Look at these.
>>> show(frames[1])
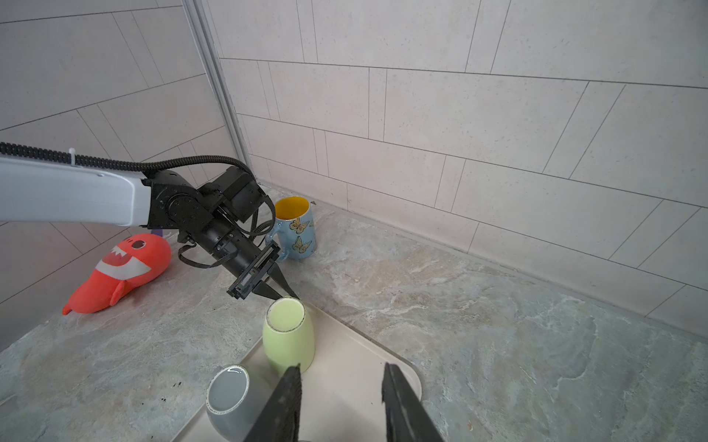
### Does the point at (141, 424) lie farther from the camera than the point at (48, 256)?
No

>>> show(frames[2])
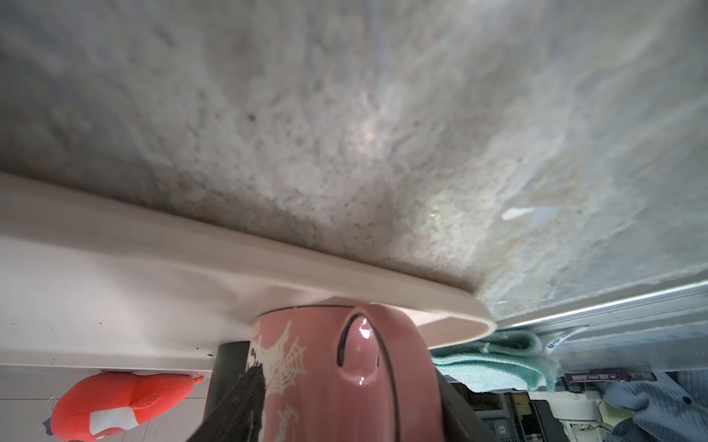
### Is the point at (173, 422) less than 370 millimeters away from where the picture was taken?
No

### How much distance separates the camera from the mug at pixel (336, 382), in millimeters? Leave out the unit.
91

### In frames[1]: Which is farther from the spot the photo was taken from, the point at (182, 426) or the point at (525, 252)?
point at (525, 252)

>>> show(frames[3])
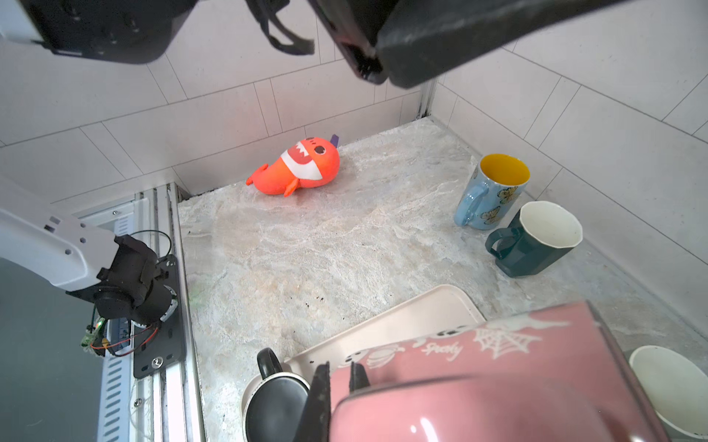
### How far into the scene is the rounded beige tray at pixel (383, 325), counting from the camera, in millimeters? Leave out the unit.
402

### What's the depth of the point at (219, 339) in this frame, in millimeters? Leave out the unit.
405

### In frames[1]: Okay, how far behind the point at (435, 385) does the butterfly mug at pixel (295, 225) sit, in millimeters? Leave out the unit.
139

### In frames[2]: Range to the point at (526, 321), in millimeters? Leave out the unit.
154

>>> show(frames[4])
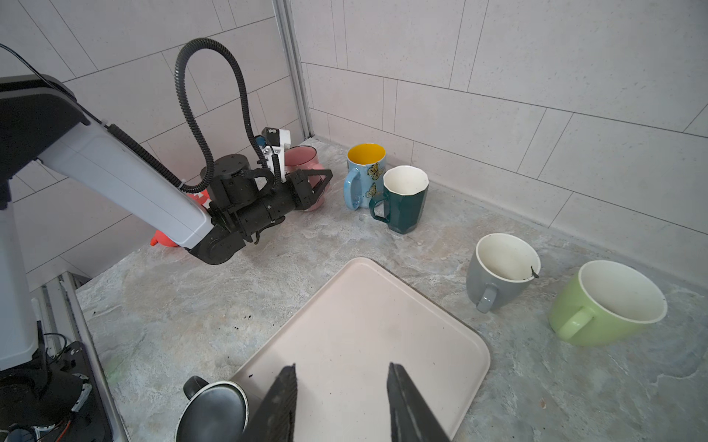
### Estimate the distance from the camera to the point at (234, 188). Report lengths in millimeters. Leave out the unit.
381

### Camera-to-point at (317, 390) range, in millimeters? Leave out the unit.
360

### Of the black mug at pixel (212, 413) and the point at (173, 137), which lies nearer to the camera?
black mug at pixel (212, 413)

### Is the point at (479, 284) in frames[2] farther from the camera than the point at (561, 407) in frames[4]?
No

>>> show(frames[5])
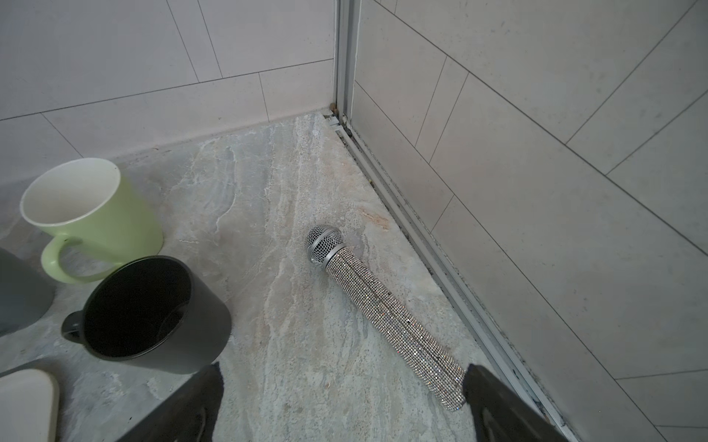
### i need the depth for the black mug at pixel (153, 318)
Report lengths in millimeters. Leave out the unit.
263

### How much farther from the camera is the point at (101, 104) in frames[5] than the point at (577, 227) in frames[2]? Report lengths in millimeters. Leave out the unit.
300

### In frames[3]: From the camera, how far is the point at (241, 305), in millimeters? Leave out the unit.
434

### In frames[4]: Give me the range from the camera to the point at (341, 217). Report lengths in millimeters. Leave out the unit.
583

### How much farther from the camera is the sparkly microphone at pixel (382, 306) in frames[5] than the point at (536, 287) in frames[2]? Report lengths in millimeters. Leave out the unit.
150

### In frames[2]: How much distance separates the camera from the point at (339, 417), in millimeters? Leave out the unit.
86

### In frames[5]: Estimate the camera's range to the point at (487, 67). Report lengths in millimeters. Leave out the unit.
249

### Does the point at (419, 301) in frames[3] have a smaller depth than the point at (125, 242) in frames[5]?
No

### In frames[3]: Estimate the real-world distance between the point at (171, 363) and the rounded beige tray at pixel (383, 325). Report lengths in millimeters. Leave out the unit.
330

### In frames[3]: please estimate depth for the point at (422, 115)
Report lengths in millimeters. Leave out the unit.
779

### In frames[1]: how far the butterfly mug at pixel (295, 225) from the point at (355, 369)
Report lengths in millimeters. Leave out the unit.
281

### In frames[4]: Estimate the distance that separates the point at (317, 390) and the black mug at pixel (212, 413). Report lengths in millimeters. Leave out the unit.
140

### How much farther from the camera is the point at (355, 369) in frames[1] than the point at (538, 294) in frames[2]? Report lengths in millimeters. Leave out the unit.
286

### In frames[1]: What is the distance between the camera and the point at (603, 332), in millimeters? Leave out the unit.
427

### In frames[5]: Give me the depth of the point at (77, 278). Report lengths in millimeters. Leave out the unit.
236

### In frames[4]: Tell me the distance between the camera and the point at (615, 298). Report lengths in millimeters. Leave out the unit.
329

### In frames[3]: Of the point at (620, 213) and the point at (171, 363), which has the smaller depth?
point at (171, 363)

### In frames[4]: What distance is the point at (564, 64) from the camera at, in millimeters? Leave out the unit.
376

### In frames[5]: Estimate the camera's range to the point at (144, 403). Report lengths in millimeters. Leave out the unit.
245

